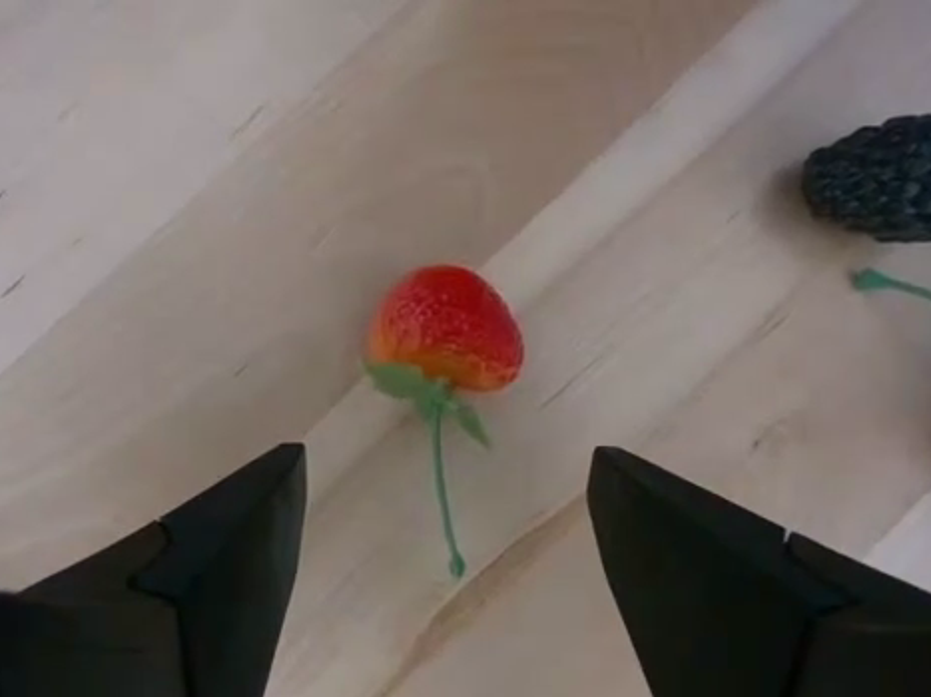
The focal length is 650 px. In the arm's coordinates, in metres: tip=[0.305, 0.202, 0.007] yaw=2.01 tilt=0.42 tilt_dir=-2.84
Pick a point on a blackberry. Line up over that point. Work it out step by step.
Blackberry: pixel (908, 178)
Where the gripper would land: (432, 470)
Gap right in the picture ≈ 0.082 m
Gap up in the picture ≈ 0.051 m
Picture right, in the arm's axes = (cos(yaw), sin(yaw)) = (cos(2.01), sin(2.01)) = (-0.425, 0.905)
Picture up, in the arm's axes = (-sin(yaw), cos(yaw)) = (-0.905, -0.425)
Move = gap right × picture right + gap up × picture up = 0.082 × (-0.425, 0.905) + 0.051 × (-0.905, -0.425) = (-0.081, 0.053) m
New position = tip + move = (0.305, 0.202) + (-0.081, 0.053) = (0.224, 0.255) m
Length of the move = √((-0.081)² + 0.053²) = 0.097 m
Already lined up (within 0.02 m)? 0.097 ≥ 0.02, so no
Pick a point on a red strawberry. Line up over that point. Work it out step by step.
Red strawberry: pixel (449, 327)
Where the gripper would land: (432, 470)
Gap right in the picture ≈ 0.000 m
Gap up in the picture ≈ 0.024 m
Picture right, in the arm's axes = (cos(yaw), sin(yaw)) = (cos(2.01), sin(2.01)) = (-0.425, 0.905)
Picture up, in the arm's axes = (-sin(yaw), cos(yaw)) = (-0.905, -0.425)
Move = gap right × picture right + gap up × picture up = 0.000 × (-0.425, 0.905) + 0.024 × (-0.905, -0.425) = (-0.022, -0.010) m
New position = tip + move = (0.305, 0.202) + (-0.022, -0.010) = (0.283, 0.192) m
Length of the move = √((-0.022)² + (-0.010)²) = 0.024 m
Already lined up (within 0.02 m)? 0.024 ≥ 0.02, so no
